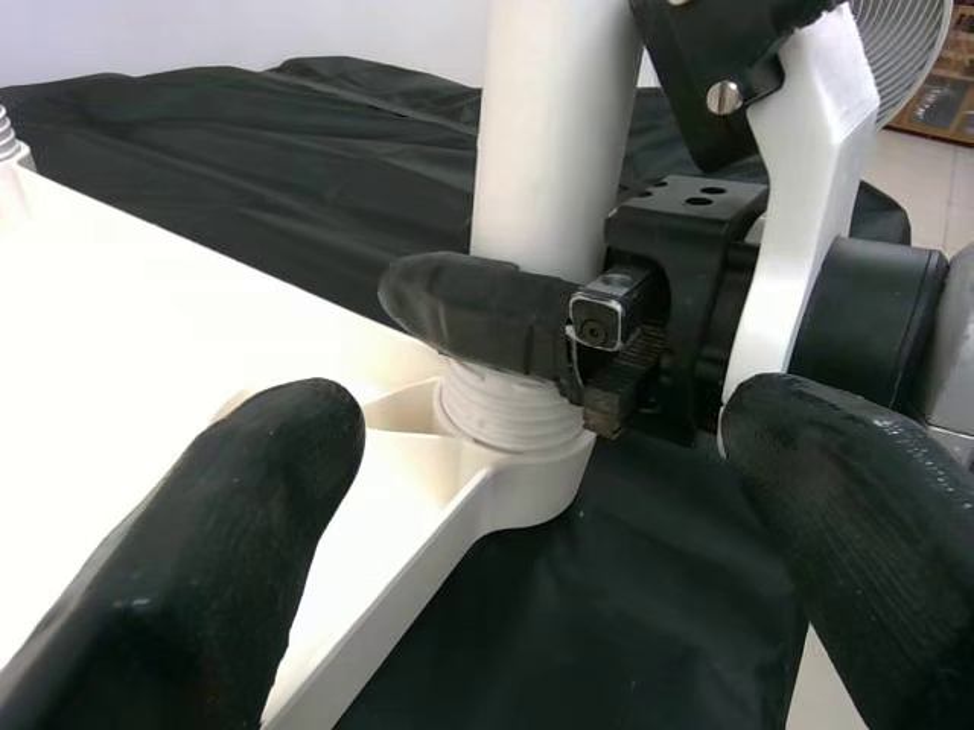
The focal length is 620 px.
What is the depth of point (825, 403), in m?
0.08
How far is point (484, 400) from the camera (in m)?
0.16
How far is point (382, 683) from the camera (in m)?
0.16
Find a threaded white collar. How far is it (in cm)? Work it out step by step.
Pixel: (510, 425)
Endpoints: (439, 394), (582, 431)
Span in pixels = √((582 - 439)² + (431 - 394)²) = 148 px
Physical span ≈ 4.1 cm
Distance = focal length × physical span / span in pixels = 620 × 4.1 / 148 = 17.2 cm
